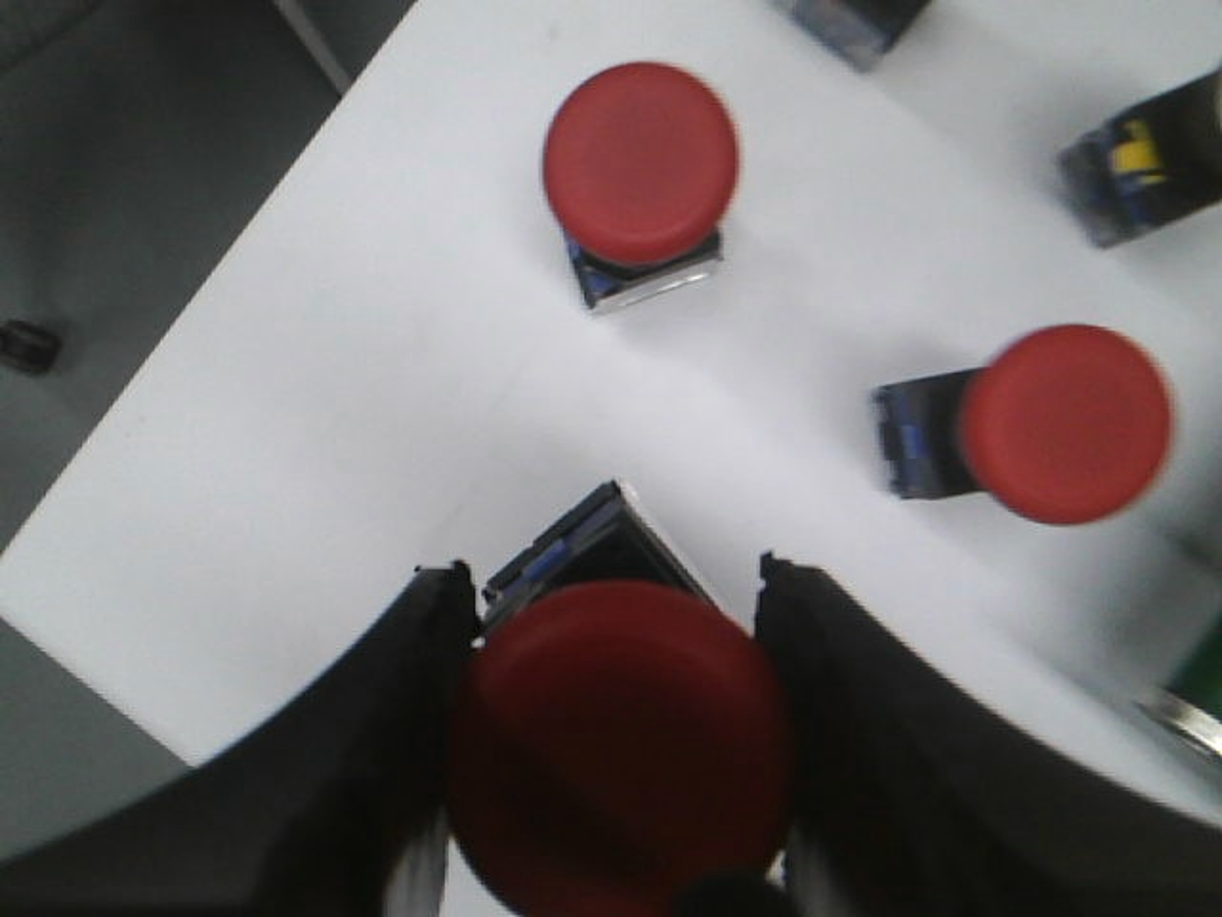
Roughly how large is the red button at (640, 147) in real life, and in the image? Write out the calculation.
Real size ≈ 3.7 cm
Edges: (640, 63), (640, 264)
Size in pixels = 264 - 63 = 201 px
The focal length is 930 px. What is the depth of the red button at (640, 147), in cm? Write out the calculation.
Distance from the camera = focal length * real size / size in pixels = 930 * 3.7 / 201 = 17.1 cm
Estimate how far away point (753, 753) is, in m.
0.100
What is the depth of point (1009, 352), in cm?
17.6
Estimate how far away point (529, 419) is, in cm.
25.1
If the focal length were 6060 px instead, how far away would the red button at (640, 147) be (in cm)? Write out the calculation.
Distance from the camera = focal length * real size / size in pixels = 6060 * 3.7 / 201 = 111.6 cm
